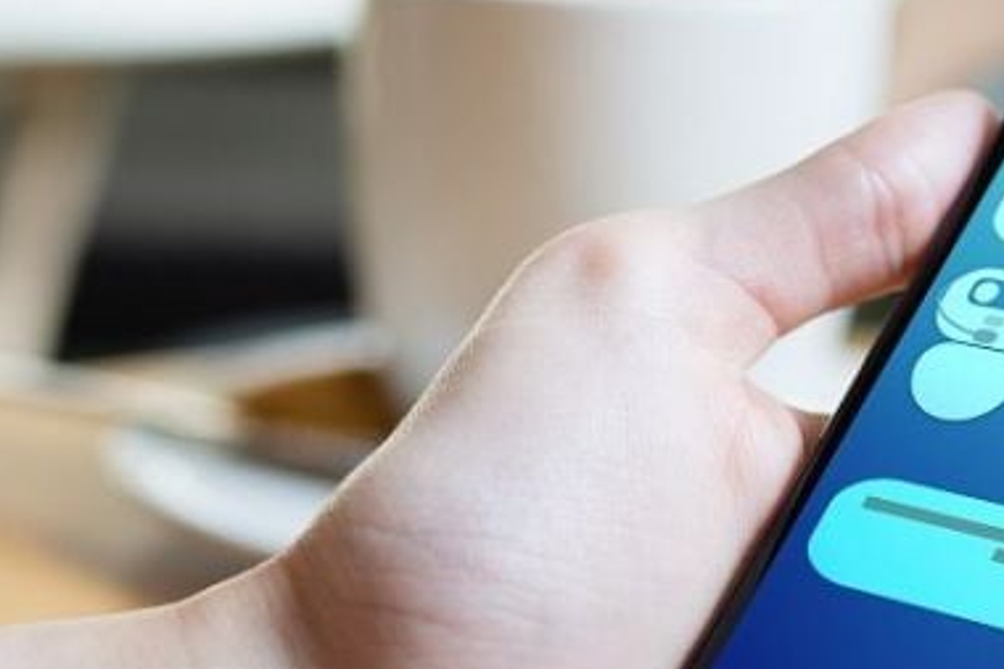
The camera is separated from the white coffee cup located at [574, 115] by 58.3cm.
